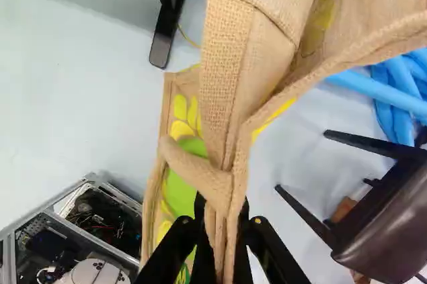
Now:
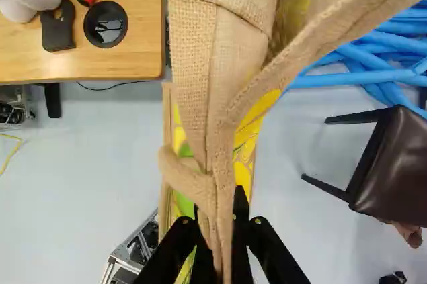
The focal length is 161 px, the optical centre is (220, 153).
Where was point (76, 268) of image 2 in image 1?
out of view
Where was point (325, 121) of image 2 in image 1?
[324, 133]
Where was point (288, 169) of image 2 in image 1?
[263, 175]
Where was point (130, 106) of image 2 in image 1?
[63, 11]
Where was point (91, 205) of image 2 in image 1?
out of view
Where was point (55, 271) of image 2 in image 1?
out of view
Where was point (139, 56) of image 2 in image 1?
out of view
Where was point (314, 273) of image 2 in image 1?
hidden
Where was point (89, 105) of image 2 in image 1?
out of view
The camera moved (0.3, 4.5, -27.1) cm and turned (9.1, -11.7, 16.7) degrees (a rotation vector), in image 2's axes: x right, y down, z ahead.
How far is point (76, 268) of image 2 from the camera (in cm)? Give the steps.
In image 1: out of view, so can't triangulate
Depth ≈ 113.3 cm
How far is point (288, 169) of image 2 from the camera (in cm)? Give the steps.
In image 1: (263, 175)
Lens distortion: small
Without the rotation = (263, 175) rotated by (-9.1, 11.7, -16.7) degrees = (312, 184)
Disparity in x = 312 - 288 = 24 px
Pixels from centre = 312 - 220 = 92 px
Depth = (focal length * move right - pixels from centre * move ahead) / disparity = (161 * 0.3 - 92 * (-27.1)) / 24 = (48.3 - (-2493.2)) / 24 = 2541.5 / 24 = 105.9 cm
